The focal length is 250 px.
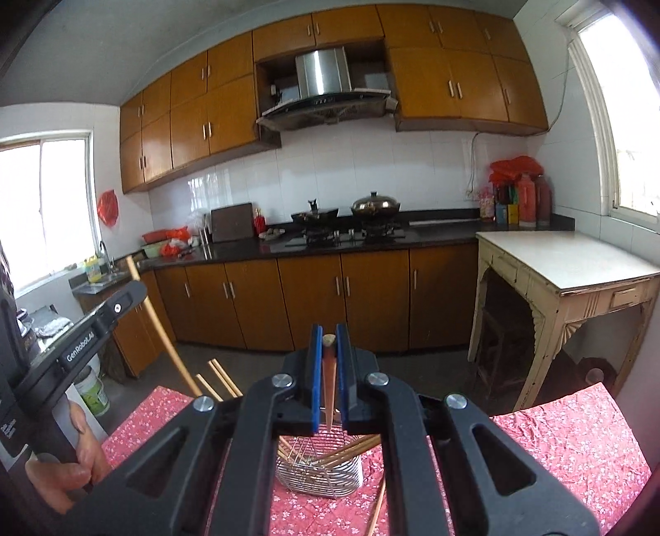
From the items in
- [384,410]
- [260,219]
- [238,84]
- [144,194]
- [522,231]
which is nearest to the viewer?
[384,410]

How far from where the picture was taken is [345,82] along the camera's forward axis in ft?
4.22

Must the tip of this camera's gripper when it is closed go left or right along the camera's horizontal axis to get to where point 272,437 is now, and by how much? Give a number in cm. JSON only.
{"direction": "left", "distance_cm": 1.7}

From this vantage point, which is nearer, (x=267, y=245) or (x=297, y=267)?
(x=297, y=267)

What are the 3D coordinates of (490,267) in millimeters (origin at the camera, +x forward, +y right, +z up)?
(1055, 785, 9)

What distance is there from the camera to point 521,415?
345mm

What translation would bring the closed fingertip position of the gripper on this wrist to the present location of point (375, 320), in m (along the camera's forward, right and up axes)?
(1.336, 0.271, -0.265)

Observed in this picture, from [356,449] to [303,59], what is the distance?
6.297ft

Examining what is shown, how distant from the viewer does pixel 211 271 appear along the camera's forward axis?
156.0cm

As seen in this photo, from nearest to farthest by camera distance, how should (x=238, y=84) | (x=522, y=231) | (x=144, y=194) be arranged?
1. (x=522, y=231)
2. (x=238, y=84)
3. (x=144, y=194)

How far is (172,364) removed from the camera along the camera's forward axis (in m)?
1.56

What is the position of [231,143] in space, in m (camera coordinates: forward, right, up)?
(1.471, -0.660, 0.846)

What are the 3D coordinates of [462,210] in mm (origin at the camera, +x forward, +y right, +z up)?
(1662, 989, 438)

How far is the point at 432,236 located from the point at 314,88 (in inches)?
46.41

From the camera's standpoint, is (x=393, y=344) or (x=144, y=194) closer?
(x=393, y=344)

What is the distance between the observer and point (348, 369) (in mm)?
86

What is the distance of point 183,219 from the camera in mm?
2137

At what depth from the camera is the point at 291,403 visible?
7.2 centimetres

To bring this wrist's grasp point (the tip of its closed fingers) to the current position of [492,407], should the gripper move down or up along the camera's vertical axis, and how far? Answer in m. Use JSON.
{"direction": "down", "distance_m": 0.660}

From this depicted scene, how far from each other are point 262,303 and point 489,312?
51.51 inches

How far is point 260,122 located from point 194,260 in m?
1.04

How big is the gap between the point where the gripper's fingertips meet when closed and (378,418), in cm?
6.4

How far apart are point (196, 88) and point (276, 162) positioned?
36.30 inches

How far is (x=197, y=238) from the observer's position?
206.0 centimetres

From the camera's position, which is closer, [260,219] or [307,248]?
[307,248]

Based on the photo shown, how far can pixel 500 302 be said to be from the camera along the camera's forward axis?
3.633ft

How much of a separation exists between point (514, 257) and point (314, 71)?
60.98 inches
